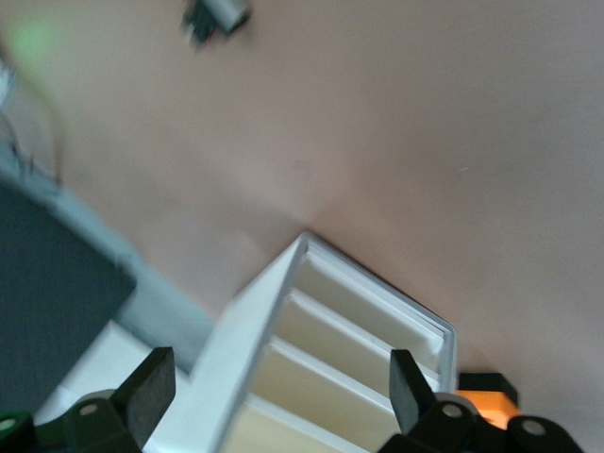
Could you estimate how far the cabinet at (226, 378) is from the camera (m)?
0.422 metres.
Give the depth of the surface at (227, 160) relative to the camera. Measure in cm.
46.4 centimetres.
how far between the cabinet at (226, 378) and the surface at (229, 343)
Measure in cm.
10.6 centimetres.
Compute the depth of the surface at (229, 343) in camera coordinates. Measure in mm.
526 millimetres.
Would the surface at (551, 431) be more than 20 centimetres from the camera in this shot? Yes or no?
No.
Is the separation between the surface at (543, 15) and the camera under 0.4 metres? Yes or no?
Yes.
